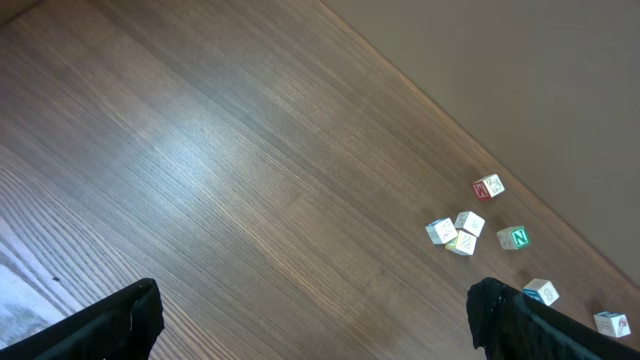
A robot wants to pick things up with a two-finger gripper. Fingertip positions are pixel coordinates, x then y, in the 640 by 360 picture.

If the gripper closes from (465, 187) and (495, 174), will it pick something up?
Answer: Yes

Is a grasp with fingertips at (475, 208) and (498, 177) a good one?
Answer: Yes

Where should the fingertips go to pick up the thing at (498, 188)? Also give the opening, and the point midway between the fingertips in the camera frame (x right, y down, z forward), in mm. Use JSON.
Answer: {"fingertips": [[475, 175], [492, 200]], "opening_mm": 51, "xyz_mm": [275, 12, 548]}

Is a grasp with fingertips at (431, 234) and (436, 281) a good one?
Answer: No

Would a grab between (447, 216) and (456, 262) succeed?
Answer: Yes

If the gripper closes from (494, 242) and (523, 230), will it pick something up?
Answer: Yes

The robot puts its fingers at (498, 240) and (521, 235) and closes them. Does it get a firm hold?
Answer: Yes

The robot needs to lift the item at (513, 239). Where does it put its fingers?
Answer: [[510, 222], [516, 252]]

